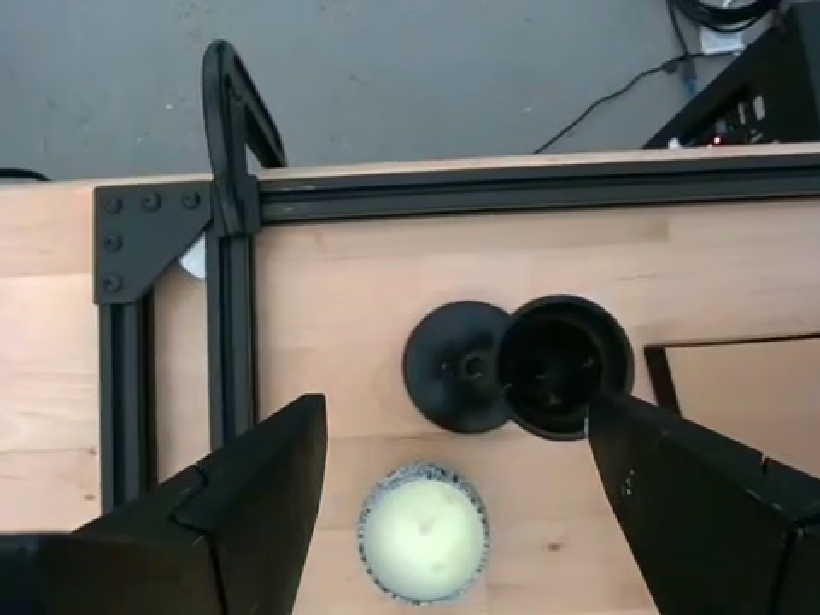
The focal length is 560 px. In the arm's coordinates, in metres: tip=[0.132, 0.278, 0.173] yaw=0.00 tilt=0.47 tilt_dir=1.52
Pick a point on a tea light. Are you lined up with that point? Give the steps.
Tea light: at (422, 535)
Where the gripper would land: (415, 391)
Gap right in the picture: about 0.002 m
Gap up in the picture: about -0.065 m
Picture right, in the arm's axes = (cos(yaw), sin(yaw)) = (cos(0.00), sin(0.00)) = (1.000, 0.000)
Picture up, in the arm's axes = (-sin(yaw), cos(yaw)) = (0.000, 1.000)
Move = gap right * picture right + gap up * picture up = 0.002 * (1.000, 0.000) + (-0.065) * (0.000, 1.000) = (0.002, -0.065) m
New position = tip + move = (0.132, 0.278) + (0.002, -0.065) = (0.134, 0.213) m
Distance to move = sqrt(0.002^2 + (-0.065)^2) = 0.065 m
Lined up (within 0.02 m)? 0.065 >= 0.02, so no
